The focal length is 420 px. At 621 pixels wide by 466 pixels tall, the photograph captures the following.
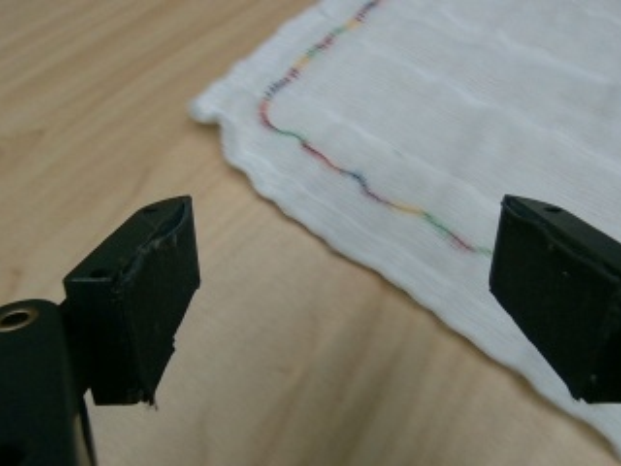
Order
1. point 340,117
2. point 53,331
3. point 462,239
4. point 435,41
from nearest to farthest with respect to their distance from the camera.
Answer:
point 53,331 < point 462,239 < point 340,117 < point 435,41

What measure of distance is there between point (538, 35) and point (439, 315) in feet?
0.561

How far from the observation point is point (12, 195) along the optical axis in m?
0.187

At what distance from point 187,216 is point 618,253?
0.086 metres

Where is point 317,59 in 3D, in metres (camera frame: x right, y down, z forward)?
(0.004, -0.091, 0.222)

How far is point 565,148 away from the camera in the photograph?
0.182 metres

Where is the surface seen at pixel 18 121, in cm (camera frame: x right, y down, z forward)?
(-14.6, -5.6, 21.1)

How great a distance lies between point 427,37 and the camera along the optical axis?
226 millimetres

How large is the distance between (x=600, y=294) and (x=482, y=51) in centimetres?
18.5

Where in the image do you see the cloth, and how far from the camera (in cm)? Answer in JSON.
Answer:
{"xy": [526, 117], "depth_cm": 19.2}

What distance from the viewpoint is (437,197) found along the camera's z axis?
173mm

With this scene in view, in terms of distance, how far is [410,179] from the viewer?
17.8 centimetres

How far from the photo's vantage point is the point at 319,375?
0.458 feet

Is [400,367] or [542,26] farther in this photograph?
[542,26]

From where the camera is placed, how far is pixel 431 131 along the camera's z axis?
191 millimetres

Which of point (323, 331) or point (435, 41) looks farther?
point (435, 41)

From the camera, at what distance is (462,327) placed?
0.475ft

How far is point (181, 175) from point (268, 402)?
104mm
